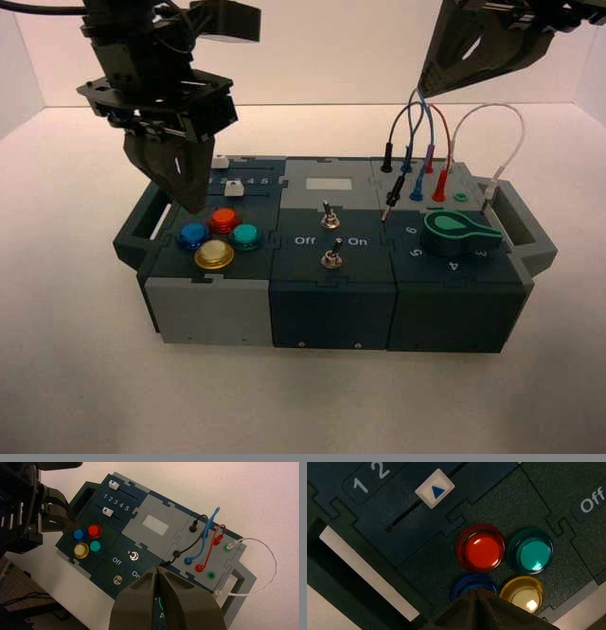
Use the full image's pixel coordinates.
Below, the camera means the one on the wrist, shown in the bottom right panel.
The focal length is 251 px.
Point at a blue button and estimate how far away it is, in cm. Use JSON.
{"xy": [464, 583], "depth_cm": 16.3}
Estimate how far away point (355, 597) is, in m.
0.160
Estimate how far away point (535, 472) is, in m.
0.151
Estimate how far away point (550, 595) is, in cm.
17.9
